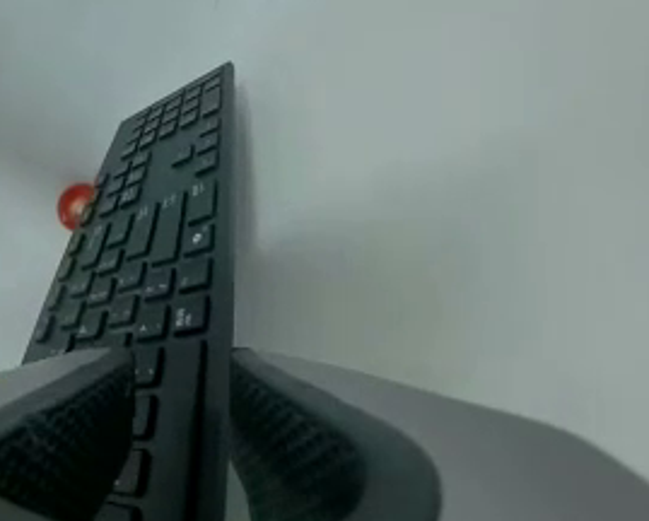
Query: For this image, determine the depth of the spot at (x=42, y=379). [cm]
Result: Around 7.1 cm
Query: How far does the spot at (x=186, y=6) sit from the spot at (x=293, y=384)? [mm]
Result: Around 387 mm
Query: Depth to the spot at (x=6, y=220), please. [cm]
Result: Around 51.5 cm
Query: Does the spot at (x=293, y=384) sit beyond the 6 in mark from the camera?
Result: No
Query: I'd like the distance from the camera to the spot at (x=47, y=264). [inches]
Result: Around 22.6 in
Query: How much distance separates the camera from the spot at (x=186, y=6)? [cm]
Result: Around 30.7 cm
